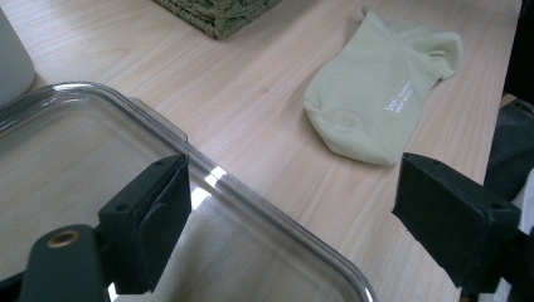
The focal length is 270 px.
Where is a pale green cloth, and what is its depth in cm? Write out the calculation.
Location: (369, 87)
Edges: (337, 55), (420, 109)
Size in the image = √((420 - 337)² + (109 - 55)²) = 99 px
Actual size ≈ 7.4 cm
Distance = focal length · actual size / size in the image = 270 · 7.4 / 99 = 20.2 cm
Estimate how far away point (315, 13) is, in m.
0.242
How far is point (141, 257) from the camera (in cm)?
6.2
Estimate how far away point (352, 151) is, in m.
0.163
